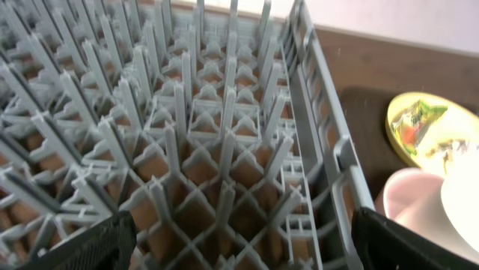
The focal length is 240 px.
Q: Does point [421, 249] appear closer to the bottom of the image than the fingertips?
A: yes
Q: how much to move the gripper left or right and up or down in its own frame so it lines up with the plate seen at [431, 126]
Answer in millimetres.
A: 302 millimetres to the right; 83 millimetres down
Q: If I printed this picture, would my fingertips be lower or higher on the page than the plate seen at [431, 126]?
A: lower
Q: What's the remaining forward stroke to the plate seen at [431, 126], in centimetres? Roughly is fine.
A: 28 centimetres
